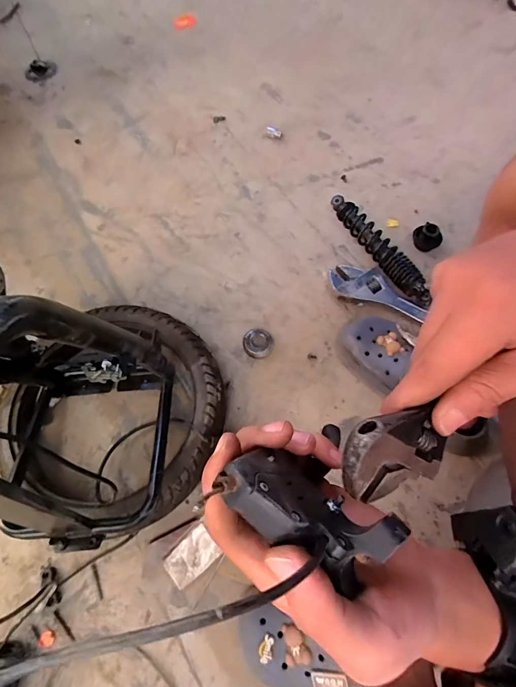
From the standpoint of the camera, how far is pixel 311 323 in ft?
2.272

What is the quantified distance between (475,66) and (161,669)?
5.013 ft

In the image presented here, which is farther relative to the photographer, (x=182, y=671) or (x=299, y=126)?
(x=299, y=126)

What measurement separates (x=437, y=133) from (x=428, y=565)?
100.9 cm

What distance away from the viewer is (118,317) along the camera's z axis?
654mm

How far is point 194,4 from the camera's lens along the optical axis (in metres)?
1.141

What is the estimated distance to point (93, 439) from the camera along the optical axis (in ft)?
2.088

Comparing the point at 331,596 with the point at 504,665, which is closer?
the point at 331,596

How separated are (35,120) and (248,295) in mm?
742

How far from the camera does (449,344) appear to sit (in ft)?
0.553

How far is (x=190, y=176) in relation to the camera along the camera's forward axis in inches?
34.04

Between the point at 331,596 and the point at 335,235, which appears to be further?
the point at 335,235

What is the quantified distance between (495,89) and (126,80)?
0.991 metres

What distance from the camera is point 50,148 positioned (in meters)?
0.917

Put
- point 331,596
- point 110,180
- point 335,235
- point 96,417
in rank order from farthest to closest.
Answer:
1. point 110,180
2. point 335,235
3. point 96,417
4. point 331,596

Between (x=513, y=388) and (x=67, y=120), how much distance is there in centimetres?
115.3

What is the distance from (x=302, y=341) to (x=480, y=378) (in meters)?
0.510

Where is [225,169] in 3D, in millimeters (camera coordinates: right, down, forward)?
(-76, -409, 886)

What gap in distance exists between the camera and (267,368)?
0.671 m

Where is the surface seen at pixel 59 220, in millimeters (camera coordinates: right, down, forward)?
(-441, -274, 839)

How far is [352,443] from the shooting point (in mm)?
177

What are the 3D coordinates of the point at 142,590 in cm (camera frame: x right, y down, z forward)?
(-16.8, 35.9, 54.8)

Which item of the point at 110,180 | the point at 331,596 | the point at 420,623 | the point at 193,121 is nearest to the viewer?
the point at 331,596
